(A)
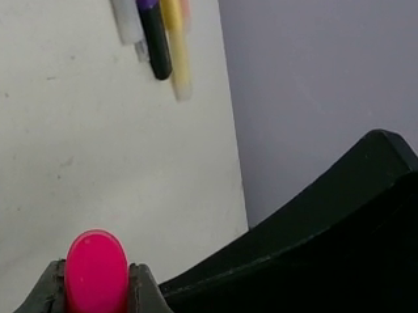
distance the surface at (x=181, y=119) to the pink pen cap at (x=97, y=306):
43.4 cm
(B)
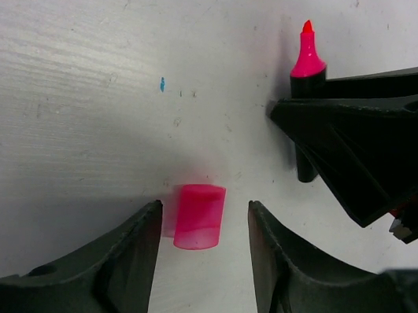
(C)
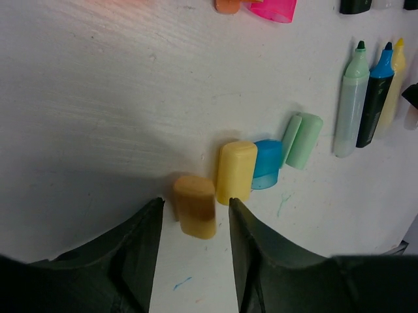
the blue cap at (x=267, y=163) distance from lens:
17.3 cm
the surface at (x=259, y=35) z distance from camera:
14.4 cm
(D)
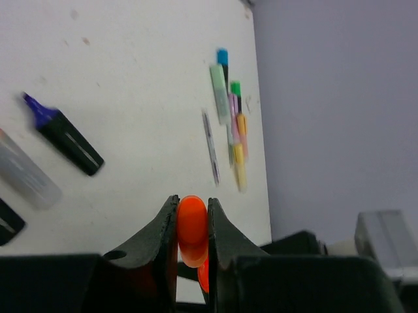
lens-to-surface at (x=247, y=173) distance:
63.8 cm
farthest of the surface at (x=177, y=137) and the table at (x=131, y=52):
the surface at (x=177, y=137)
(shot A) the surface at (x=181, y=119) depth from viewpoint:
54.5 cm
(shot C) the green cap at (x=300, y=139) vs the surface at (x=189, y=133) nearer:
the surface at (x=189, y=133)
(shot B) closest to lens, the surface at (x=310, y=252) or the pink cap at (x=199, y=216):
the surface at (x=310, y=252)
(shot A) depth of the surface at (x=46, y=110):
32.7 cm
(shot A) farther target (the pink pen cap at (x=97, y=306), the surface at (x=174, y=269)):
the surface at (x=174, y=269)
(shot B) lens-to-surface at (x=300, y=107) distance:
16.2 cm
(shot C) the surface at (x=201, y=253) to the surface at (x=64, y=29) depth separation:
10.0 cm
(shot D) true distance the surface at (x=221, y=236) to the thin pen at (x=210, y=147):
39.9 cm
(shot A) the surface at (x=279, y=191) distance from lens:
77.4 cm
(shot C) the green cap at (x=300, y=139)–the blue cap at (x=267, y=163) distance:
3.1 cm
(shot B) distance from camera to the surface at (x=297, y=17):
18.9 cm
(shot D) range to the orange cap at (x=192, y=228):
11.8 cm
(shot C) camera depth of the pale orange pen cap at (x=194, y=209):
14.8 cm
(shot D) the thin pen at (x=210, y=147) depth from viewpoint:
48.6 cm
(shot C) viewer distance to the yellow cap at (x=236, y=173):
15.3 cm
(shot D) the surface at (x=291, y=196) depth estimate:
77.3 cm
